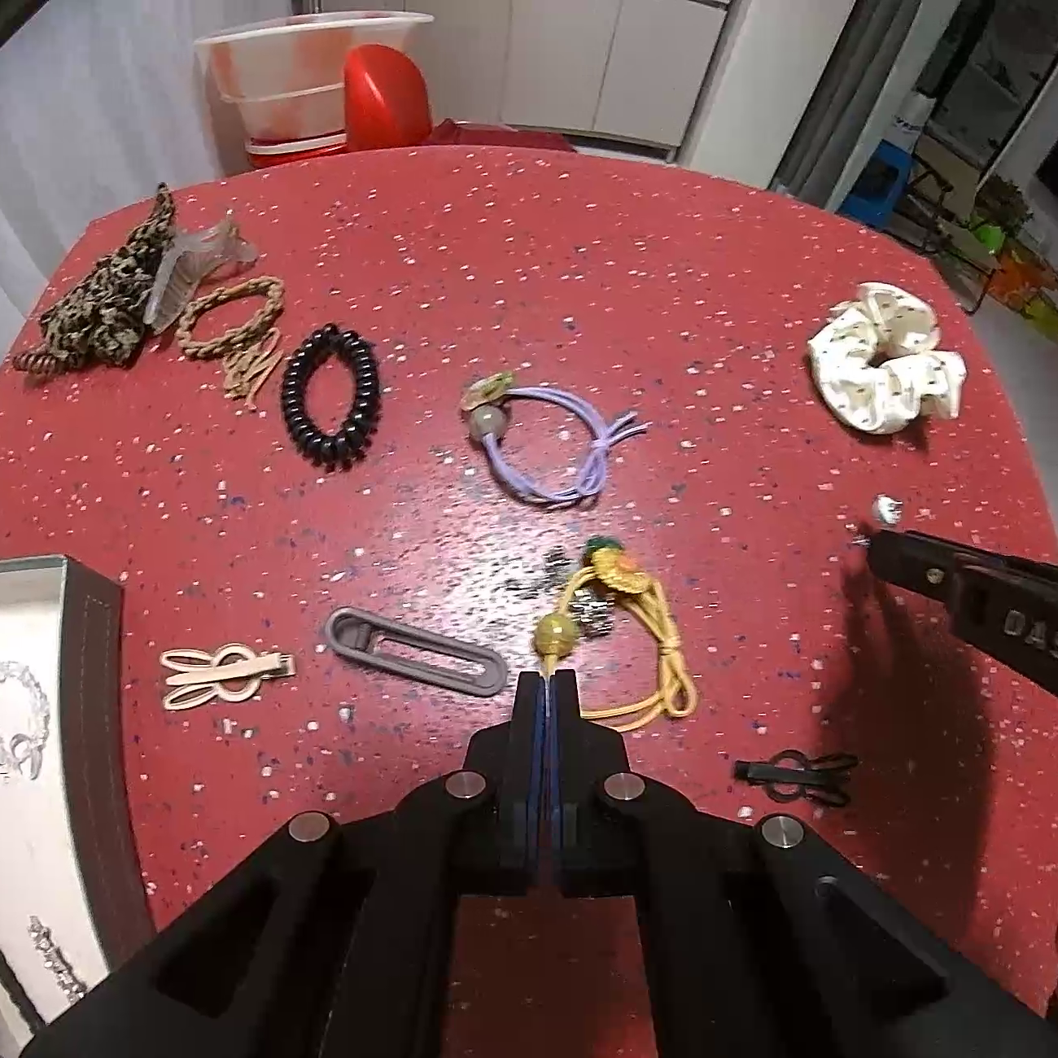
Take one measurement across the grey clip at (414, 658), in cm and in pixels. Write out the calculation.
Real size ≈ 1.6 cm
Edges: (408, 678), (423, 630)
Size in pixels = √((423 − 408)² + (678 − 630)²) = 50 px
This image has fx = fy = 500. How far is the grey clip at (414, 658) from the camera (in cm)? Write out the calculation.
Depth = focal length × real size ÷ size in pixels = 500 × 1.6 ÷ 50 = 16.0 cm
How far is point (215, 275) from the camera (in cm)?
19.6
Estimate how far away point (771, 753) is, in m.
0.154
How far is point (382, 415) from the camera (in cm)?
17.8
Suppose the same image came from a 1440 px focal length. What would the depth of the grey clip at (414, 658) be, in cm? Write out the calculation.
Depth = focal length × real size ÷ size in pixels = 1440 × 1.6 ÷ 50 = 46.1 cm
